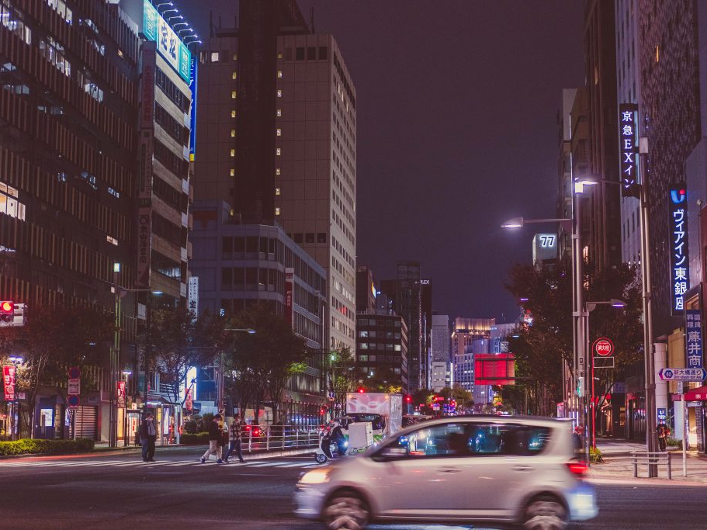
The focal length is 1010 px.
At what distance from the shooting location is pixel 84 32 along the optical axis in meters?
74.9

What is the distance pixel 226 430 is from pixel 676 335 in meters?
31.5

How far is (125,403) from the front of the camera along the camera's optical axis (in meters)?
64.7

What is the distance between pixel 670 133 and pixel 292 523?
5304cm

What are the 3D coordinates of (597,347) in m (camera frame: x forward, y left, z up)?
(37.37, -9.02, -3.04)

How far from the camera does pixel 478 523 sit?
1385cm

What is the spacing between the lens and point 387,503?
1404 cm

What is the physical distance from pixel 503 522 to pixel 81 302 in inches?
2297

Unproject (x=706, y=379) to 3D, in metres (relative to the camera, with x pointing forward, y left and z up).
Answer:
(49.02, -17.15, -5.54)

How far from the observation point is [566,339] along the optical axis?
50.1 meters

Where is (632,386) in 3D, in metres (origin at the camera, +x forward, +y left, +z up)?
(79.53, -21.94, -9.60)

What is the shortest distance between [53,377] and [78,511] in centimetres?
4396

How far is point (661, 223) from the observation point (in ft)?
201

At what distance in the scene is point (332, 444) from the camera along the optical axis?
1465 inches

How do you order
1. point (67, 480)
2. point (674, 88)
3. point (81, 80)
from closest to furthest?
point (67, 480) → point (674, 88) → point (81, 80)

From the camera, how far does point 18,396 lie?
5104 cm

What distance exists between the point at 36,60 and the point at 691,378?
5166 cm

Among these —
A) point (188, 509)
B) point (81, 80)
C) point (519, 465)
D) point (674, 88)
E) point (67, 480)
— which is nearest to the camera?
point (519, 465)

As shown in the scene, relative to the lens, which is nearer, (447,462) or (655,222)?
(447,462)

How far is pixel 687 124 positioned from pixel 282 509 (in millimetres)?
46151

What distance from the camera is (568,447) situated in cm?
1398

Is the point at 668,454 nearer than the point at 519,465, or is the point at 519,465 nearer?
the point at 519,465

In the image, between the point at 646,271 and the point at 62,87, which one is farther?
the point at 62,87
